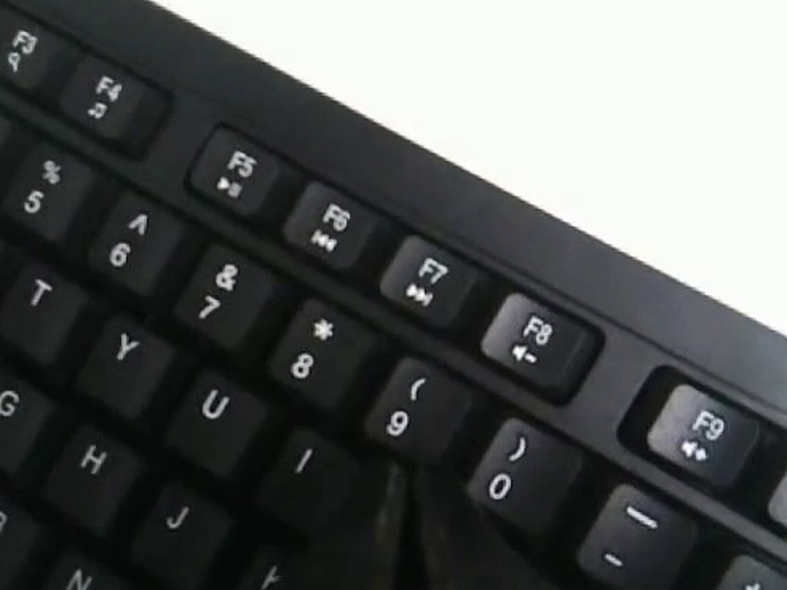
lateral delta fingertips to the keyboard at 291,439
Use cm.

1.9 left

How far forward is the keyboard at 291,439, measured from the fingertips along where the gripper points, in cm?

1.5

